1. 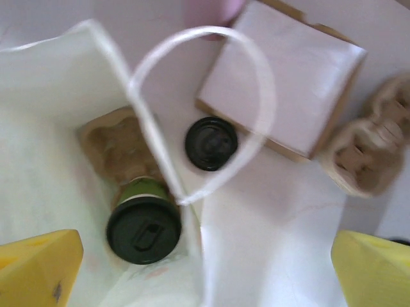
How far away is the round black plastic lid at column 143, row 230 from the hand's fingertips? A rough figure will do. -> The round black plastic lid at column 143, row 230 is 20 cm away.
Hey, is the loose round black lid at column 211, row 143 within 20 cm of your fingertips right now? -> No
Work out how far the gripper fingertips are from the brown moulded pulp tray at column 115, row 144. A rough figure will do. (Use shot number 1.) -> It's 35 cm.
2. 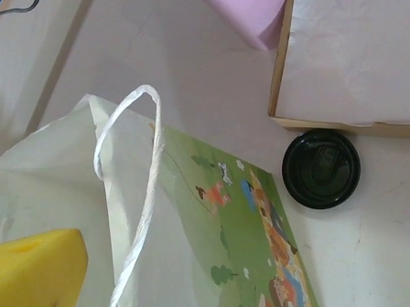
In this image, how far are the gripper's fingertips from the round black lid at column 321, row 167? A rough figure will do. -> Close to 33 cm.
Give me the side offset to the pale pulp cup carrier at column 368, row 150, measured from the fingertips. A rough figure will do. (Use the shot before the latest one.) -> Around 26 cm right.
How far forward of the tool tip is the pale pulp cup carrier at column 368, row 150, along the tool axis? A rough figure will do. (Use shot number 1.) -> The pale pulp cup carrier at column 368, row 150 is 30 cm ahead.
